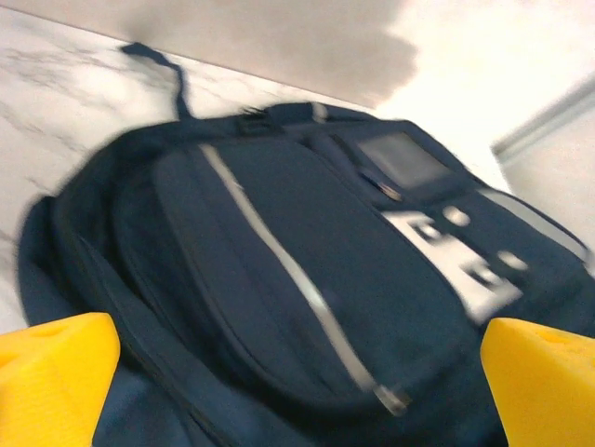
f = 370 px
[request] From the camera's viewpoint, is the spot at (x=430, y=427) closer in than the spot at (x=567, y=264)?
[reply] yes
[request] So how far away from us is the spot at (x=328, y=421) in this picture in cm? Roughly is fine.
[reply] 18 centimetres
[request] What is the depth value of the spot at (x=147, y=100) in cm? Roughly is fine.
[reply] 37 centimetres
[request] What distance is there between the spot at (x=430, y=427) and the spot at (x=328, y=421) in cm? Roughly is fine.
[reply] 6 centimetres
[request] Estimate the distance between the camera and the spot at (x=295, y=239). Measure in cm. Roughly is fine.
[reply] 26 centimetres
